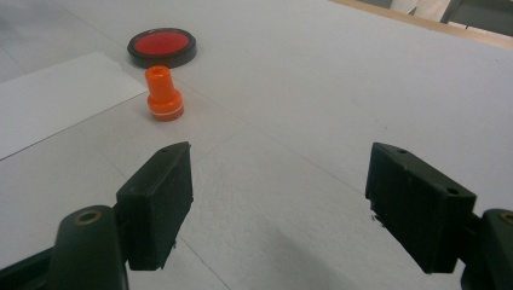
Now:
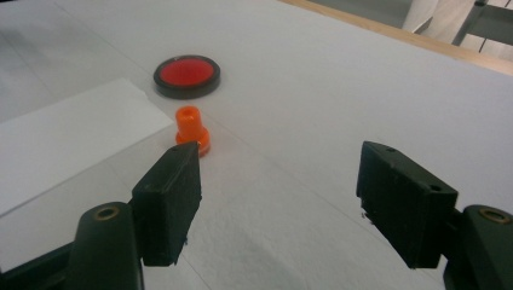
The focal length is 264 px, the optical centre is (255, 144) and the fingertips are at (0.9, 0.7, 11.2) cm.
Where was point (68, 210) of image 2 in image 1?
[35, 171]
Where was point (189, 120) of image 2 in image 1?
[158, 78]
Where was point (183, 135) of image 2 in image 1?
[154, 97]
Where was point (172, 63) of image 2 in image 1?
[146, 35]
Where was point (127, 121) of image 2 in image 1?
[100, 90]
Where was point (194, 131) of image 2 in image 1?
[165, 91]
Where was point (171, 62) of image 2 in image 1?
[145, 34]
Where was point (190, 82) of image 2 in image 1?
[164, 52]
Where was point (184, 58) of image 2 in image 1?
[159, 31]
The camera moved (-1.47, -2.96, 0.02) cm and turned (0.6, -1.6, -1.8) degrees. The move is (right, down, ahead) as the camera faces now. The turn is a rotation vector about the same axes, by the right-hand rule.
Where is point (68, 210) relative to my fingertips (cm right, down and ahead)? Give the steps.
Match in image 1: (35, 171)
Lens distortion: small
With the camera's turn undone = (35, 171) rotated by (-0.6, 1.6, 1.8) degrees = (46, 166)
Parallax in y = 166 - 210 = -44 px
Pixels from centre = 166 - 144 = 22 px
Depth = (focal length * move down - pixels from centre * move ahead) / parallax = (264 * (-2.96) - 22 * 0.02) / (-44) = (-781.44 - 0.44) / (-44) = -781.88 / (-44) = 17.8 cm
Right of the camera ≈ -12.8 cm
Down from the camera ≈ 4.5 cm
From the fingertips = (right, down, depth) - fingertips = (-12.8, 4.5, 17.8) - (0.9, 0.7, 11.2) = (-13.7, 3.8, 6.6) cm
Between the fingers? no
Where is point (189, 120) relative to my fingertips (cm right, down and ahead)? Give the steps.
Match in image 1: (158, 78)
Lens distortion: small
With the camera's turn undone = (158, 78) rotated by (-0.6, 1.6, 1.8) degrees = (169, 79)
Parallax in y = 79 - 120 = -41 px
Pixels from centre = 79 - 144 = -65 px
Depth = (focal length * move down - pixels from centre * move ahead) / parallax = (264 * (-2.96) - (-65) * 0.02) / (-41) = (-781.44 - (-1.3)) / (-41) = -780.14 / (-41) = 19.0 cm
Right of the camera = (x - centre x) * depth / focal length = (189 - 255) * 19.0 / 264 = -4.8 cm
Down from the camera = (y - centre y) * depth / focal length = (120 - 144) * 19.0 / 264 = -1.7 cm
From the fingertips = (right, down, depth) - fingertips = (-4.8, -1.7, 19.0) - (0.9, 0.7, 11.2) = (-5.7, -2.4, 7.8) cm
Between the fingers? no
